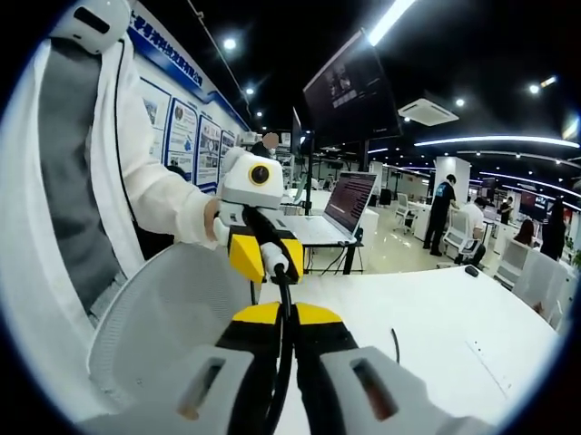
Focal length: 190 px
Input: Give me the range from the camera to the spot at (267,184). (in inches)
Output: 9.3 inches
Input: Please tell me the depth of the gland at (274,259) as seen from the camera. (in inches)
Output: 5.7 inches
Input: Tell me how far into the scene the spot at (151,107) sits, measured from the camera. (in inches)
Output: 48.5 inches
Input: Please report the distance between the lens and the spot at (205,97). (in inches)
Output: 87.9 inches
